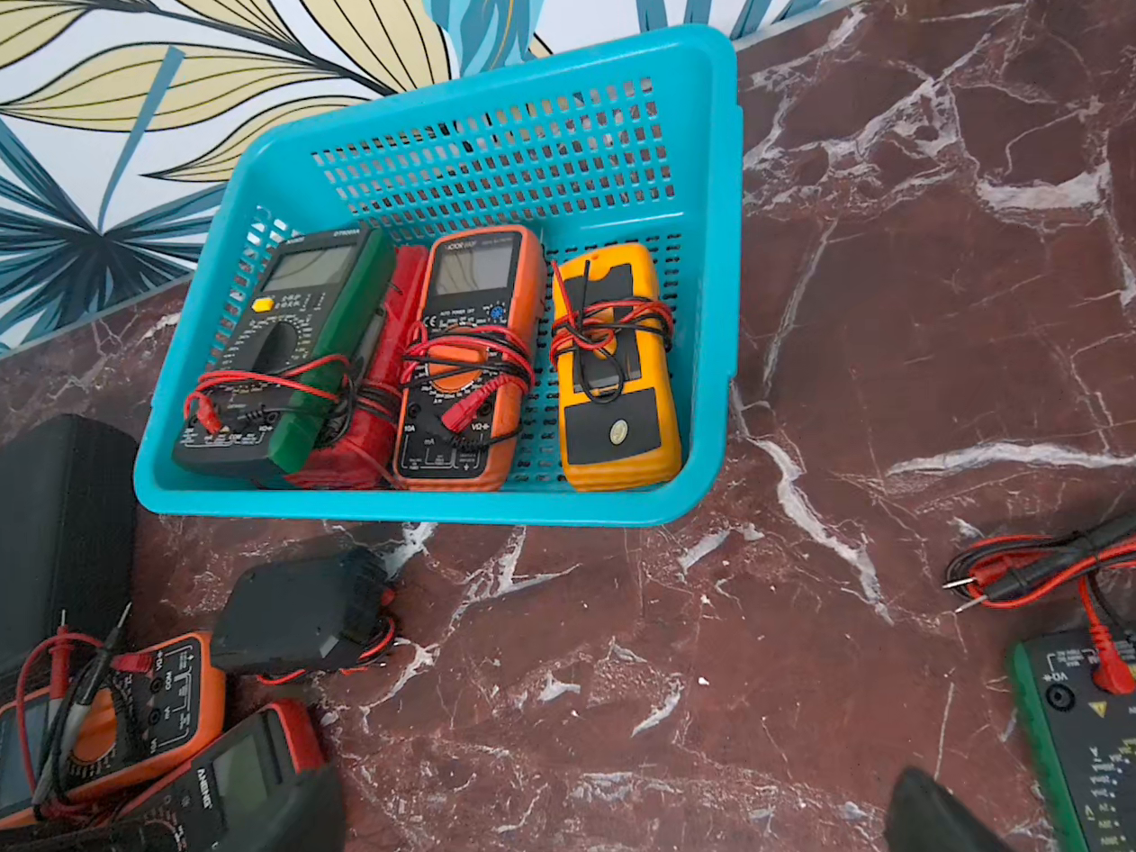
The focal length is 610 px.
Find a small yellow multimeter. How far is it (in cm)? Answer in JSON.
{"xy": [610, 312], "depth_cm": 36.6}
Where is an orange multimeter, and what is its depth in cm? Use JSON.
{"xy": [478, 309], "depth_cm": 39.7}
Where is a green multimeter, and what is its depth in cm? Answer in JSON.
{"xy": [304, 320], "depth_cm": 37.2}
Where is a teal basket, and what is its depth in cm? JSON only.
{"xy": [586, 143], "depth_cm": 39.4}
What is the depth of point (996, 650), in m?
0.289
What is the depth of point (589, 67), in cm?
35.5
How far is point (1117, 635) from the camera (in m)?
0.257
